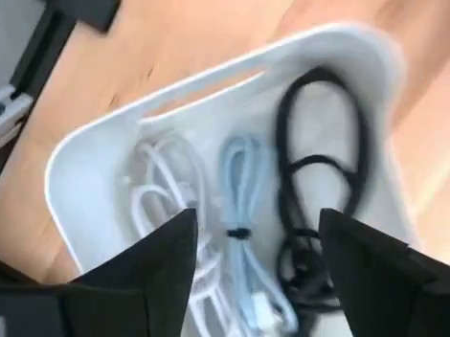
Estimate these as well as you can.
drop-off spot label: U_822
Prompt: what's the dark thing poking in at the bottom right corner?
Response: it looks like one of the gripper's black fingers.

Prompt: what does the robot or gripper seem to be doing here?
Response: it seems to be picking up or putting away bundled cords.

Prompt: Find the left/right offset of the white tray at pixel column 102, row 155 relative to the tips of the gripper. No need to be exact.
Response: Left 9 cm

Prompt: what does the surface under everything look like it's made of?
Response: wood, or something wood-look

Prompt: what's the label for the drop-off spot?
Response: the drop-off spot is labelled U_822.

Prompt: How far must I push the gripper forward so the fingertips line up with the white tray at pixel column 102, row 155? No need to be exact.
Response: 8 cm

